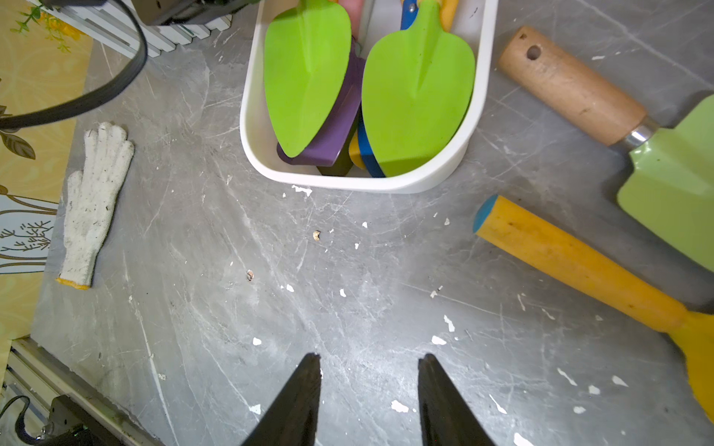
Suppose the purple blade leans over sideways onto the brown wooden handle. Which side of the purple blade should be propped, left or right, camera's view?

right

If the camera had to dodge the brown wooden handle, which way should it dodge, left or right?

left

